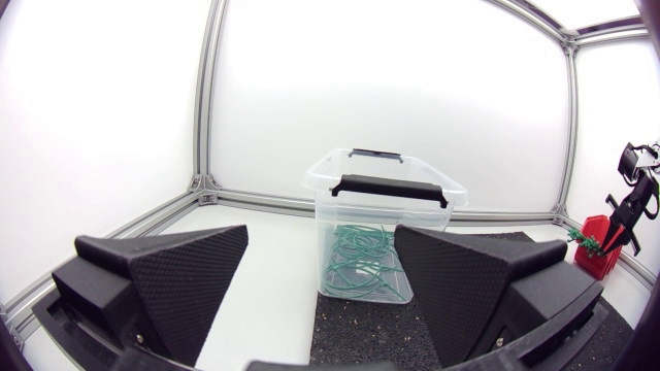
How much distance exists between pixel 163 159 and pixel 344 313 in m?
0.501

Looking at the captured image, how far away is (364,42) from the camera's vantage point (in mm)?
555

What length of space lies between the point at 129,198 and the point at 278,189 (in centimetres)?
39.7

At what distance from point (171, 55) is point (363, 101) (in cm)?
50.1

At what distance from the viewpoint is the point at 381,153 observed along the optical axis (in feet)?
1.607

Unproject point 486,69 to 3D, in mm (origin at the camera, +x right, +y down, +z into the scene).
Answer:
(507, -302, 536)

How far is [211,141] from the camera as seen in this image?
63.3 centimetres

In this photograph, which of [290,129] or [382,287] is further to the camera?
[290,129]

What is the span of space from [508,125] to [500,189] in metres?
0.212

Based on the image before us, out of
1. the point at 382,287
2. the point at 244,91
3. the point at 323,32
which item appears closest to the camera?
the point at 382,287

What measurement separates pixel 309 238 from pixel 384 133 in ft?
1.080

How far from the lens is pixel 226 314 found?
24.6 centimetres

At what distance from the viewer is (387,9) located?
0.529m

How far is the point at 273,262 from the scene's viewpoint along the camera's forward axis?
389mm

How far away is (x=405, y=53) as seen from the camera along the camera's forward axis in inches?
21.72

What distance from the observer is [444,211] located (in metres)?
0.224

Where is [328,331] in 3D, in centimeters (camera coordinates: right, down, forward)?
(1.0, 19.3, 22.8)

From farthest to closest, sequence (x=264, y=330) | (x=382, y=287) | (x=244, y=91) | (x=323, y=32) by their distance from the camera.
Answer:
(x=244, y=91) → (x=323, y=32) → (x=382, y=287) → (x=264, y=330)

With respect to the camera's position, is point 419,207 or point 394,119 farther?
point 394,119

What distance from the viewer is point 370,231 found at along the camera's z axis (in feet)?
0.850

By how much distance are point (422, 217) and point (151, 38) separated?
1.902 feet

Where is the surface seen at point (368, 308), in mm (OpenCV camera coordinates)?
(65, 190, 270)

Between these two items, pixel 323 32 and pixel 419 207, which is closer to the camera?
pixel 419 207
